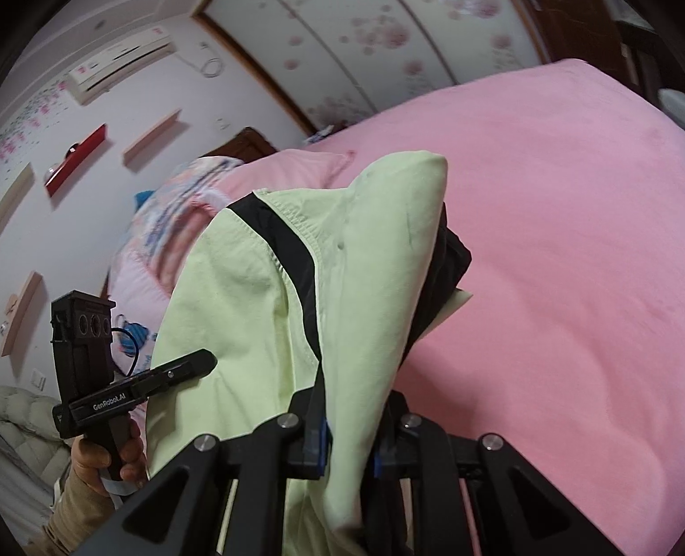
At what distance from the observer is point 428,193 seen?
0.09 m

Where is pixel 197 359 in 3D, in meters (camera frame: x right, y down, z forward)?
(-0.127, 0.069, 0.205)

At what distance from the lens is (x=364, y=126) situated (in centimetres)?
131.9

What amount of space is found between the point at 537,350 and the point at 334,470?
0.29 meters

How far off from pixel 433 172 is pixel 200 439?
0.12m

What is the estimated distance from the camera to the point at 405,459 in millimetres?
68

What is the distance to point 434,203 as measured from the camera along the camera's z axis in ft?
0.29

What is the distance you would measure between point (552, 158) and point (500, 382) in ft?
1.49

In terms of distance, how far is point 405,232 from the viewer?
88 mm

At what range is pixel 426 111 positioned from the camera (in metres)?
0.95

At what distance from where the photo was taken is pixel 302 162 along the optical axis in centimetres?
106.4

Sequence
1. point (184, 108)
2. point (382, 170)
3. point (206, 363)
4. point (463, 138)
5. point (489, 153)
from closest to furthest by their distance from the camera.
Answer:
point (382, 170) → point (206, 363) → point (489, 153) → point (463, 138) → point (184, 108)

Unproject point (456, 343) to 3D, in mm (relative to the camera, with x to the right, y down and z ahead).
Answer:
(147, 83, 320)

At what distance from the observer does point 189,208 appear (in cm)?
80.4

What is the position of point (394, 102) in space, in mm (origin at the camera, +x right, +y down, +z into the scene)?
(403, -1394, 1796)

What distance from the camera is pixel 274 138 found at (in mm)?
2007

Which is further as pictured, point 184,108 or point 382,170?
point 184,108

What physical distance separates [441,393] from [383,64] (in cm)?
214.6

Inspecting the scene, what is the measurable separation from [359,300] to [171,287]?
0.90 metres

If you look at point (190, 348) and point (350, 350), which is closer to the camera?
point (350, 350)

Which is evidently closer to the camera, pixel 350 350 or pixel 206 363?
pixel 350 350

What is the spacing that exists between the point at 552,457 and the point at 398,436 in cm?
24.1

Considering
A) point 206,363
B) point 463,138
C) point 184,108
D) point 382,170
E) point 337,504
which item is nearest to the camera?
point 337,504
